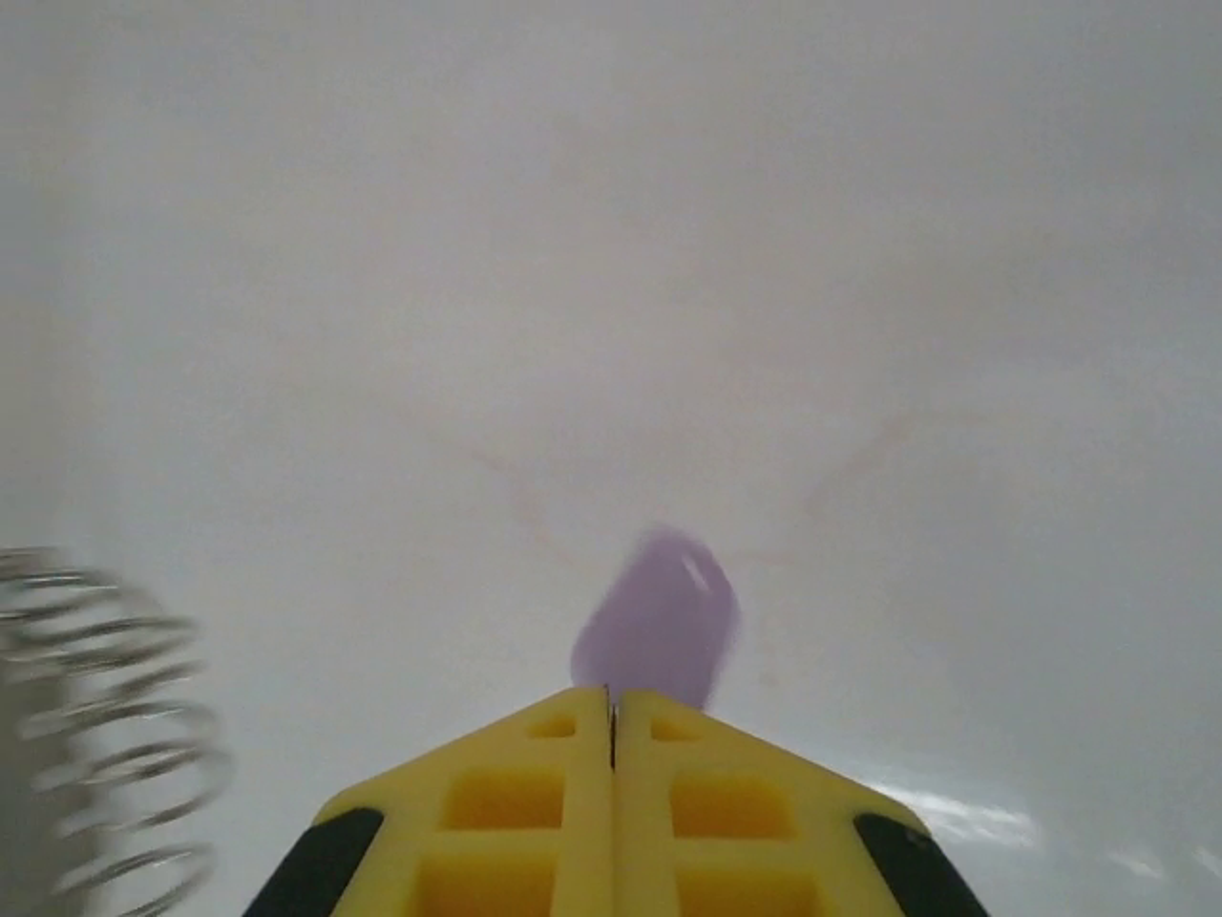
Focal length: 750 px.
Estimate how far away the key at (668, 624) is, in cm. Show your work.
Actual size ≈ 3.9 cm
Opposite edges: (603, 598), (729, 649)
Size in the image = √((729 - 603)² + (649 - 598)²) = 136 px
Depth = focal length × actual size / size in the image = 750 × 3.9 / 136 = 21.5 cm
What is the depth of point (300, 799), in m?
0.274
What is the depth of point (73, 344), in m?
0.303
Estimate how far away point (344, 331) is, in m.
0.252
